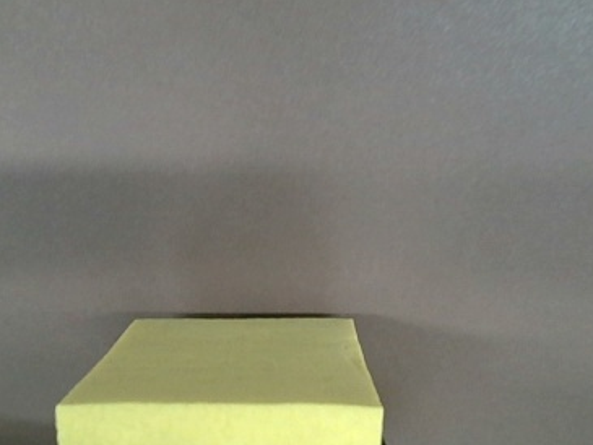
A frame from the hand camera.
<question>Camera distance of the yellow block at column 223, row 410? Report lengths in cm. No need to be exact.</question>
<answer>Around 11 cm</answer>
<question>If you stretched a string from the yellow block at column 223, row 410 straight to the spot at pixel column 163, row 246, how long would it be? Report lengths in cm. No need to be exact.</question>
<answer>Around 8 cm</answer>
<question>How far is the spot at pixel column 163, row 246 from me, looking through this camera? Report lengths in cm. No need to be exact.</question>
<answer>Around 18 cm</answer>
